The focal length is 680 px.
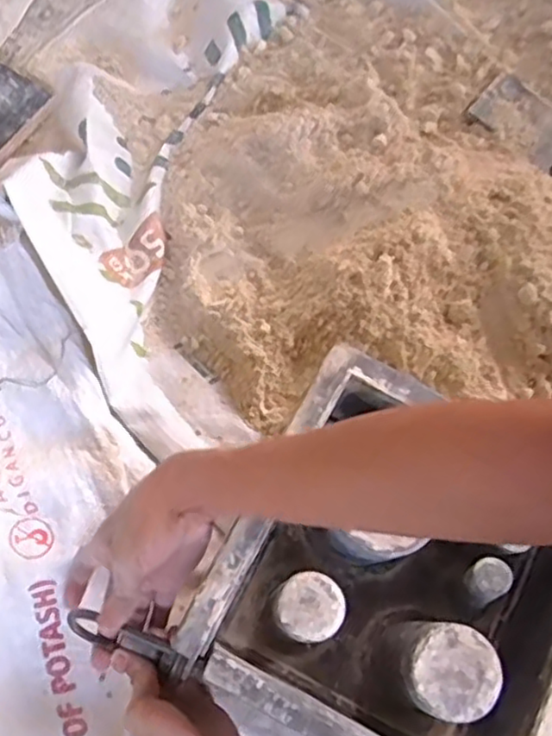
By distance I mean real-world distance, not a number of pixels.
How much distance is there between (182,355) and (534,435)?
359mm

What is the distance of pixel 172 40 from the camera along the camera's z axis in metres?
0.721

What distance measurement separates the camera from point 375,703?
1.646ft

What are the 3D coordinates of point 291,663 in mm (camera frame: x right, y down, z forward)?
(12, 225, 503)

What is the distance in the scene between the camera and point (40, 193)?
0.598 m

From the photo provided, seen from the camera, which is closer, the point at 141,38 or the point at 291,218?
the point at 291,218

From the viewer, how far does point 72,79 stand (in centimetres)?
69.3

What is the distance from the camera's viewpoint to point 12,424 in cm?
55.0

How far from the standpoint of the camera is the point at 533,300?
1.981ft

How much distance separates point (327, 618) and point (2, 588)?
25.5 cm

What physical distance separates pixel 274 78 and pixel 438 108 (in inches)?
6.37

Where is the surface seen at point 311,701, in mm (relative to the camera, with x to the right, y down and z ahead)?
(22, 210, 415)

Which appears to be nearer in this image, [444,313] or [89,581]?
[89,581]

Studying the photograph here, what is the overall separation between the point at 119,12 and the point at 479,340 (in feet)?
1.644

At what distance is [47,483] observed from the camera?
0.533m

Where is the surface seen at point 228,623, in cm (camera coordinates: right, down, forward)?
(-3.7, 19.7, 50.8)

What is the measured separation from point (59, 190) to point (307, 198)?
0.731 ft

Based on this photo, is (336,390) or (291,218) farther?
(291,218)

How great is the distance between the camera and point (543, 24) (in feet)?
2.454

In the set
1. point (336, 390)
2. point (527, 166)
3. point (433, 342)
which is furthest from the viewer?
point (527, 166)

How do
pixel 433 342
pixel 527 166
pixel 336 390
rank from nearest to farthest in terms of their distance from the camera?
pixel 336 390 → pixel 433 342 → pixel 527 166

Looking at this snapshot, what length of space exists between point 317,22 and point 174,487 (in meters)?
0.532

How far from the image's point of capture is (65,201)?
24.04 inches
